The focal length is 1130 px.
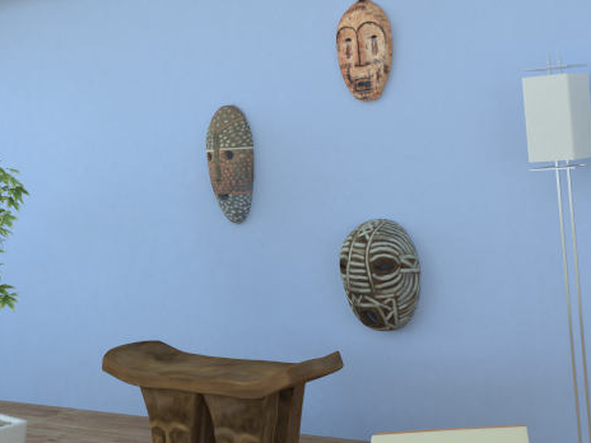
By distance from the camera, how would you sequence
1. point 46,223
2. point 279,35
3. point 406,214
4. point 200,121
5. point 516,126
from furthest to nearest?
point 46,223, point 200,121, point 279,35, point 406,214, point 516,126

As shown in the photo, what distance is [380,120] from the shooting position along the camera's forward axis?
4624 mm

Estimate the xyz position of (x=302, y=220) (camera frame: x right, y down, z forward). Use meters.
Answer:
(0.03, 0.00, 4.94)

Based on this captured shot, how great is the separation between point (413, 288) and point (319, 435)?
880 millimetres

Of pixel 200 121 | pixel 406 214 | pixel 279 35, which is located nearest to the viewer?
pixel 406 214

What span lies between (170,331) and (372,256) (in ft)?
4.60

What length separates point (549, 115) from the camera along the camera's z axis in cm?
388

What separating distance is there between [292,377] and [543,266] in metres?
1.03

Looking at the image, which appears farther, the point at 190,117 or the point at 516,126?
the point at 190,117

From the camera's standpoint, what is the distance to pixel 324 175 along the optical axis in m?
4.84

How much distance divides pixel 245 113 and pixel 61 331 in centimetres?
172

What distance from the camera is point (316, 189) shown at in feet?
16.0

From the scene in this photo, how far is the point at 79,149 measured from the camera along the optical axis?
5.79 meters

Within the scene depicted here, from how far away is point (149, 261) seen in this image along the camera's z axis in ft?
18.2

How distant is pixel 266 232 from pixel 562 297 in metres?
1.44

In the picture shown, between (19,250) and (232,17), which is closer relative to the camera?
(232,17)

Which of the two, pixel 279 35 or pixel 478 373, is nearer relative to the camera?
pixel 478 373

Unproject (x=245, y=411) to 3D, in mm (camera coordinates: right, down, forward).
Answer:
(-183, 700, 4263)

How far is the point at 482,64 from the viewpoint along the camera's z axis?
14.1 feet

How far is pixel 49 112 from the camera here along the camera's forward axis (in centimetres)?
591

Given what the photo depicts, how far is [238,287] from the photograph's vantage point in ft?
17.1

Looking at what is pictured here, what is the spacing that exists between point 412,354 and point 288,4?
5.19 ft

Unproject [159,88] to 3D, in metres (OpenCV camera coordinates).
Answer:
(-0.65, -0.64, 5.39)
